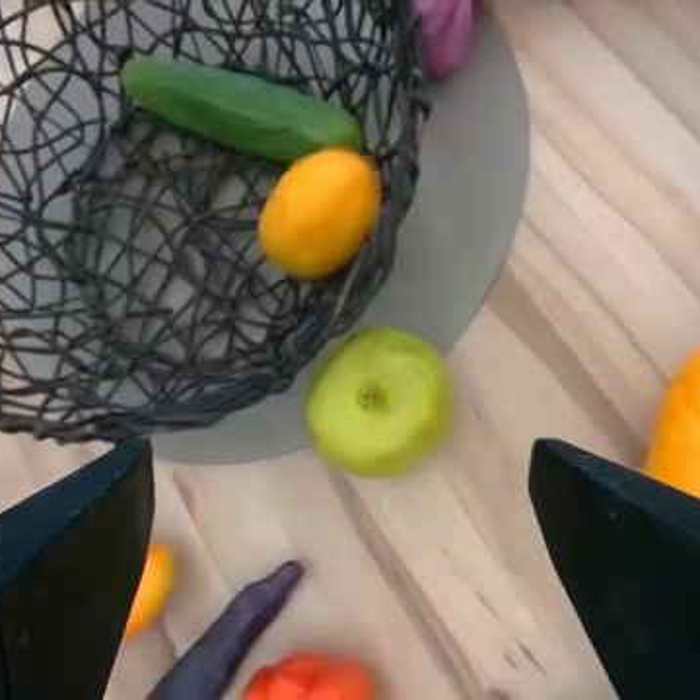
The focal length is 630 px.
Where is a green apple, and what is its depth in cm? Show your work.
Position in the image: (382, 391)
Opposite edges: (348, 469), (414, 336)
Apparent size = √((414 - 348)² + (469 - 336)²) = 148 px
Real size ≈ 7.0 cm
Depth = focal length · real size / apparent size = 630 · 7.0 / 148 = 29.8 cm
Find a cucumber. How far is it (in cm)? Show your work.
Position in the image: (265, 119)
Opposite edges: (228, 147), (252, 77)
Apparent size = √((252 - 228)² + (147 - 77)²) = 74 px
Real size ≈ 4.3 cm
Depth = focal length · real size / apparent size = 630 · 4.3 / 74 = 36.6 cm
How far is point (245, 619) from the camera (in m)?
0.333
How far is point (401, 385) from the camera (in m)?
0.291
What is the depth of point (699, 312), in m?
0.313
